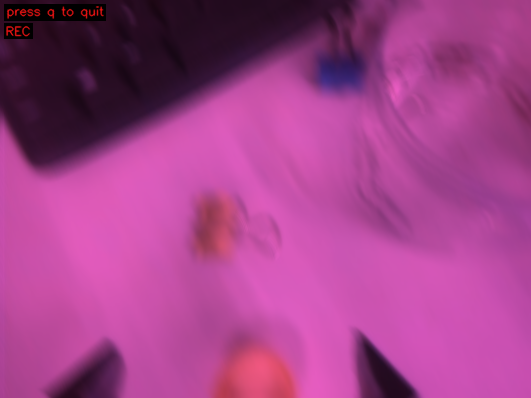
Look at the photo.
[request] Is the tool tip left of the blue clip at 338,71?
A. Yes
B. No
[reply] A
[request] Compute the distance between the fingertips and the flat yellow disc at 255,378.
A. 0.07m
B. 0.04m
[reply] A
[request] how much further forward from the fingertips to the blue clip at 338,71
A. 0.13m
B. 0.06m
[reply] A
